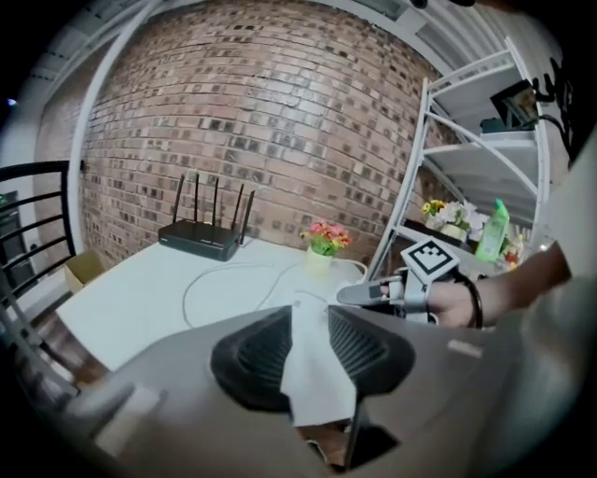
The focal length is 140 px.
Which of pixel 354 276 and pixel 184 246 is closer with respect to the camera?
pixel 184 246

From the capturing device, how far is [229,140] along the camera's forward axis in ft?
1.566

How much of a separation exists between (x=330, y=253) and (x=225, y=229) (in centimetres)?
40.4

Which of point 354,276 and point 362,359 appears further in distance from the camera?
point 354,276

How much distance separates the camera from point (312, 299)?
0.360 metres

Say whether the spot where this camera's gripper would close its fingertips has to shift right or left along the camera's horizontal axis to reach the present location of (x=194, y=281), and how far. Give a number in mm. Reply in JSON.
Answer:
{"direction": "left", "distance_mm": 257}

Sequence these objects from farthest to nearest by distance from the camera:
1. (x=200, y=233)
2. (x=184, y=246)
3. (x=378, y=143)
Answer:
(x=378, y=143) > (x=200, y=233) > (x=184, y=246)

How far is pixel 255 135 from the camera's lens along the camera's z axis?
1.595 feet

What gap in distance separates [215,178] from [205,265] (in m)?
0.392

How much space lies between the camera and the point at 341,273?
561 millimetres

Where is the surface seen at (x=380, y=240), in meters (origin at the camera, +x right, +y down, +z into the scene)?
(0.418, 0.012, 0.702)

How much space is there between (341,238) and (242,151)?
52.3 cm

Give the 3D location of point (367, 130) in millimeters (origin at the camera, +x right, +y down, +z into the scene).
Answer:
(301, -498, 519)

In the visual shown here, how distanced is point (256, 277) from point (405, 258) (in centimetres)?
35.0

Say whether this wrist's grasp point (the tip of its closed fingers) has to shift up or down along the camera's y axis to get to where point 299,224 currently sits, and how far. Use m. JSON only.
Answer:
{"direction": "up", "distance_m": 0.115}

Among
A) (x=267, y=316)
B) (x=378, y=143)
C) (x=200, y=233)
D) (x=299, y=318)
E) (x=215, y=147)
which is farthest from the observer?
(x=378, y=143)

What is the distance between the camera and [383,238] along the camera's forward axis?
64.6cm

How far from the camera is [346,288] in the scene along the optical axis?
0.220 metres

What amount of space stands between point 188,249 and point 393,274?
1.029 m

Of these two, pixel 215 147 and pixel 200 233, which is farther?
pixel 215 147

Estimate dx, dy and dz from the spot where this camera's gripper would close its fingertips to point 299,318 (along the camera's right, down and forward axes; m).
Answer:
(-0.014, 0.125, 0.175)

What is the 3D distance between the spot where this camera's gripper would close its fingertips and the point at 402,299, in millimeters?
146

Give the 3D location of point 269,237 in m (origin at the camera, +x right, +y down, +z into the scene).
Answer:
(-0.152, -0.002, 0.630)

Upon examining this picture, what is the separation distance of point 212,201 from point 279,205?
0.992 feet

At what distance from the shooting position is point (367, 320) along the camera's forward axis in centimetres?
7.6

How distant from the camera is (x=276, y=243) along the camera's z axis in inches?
25.26

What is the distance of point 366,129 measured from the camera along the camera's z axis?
518 millimetres
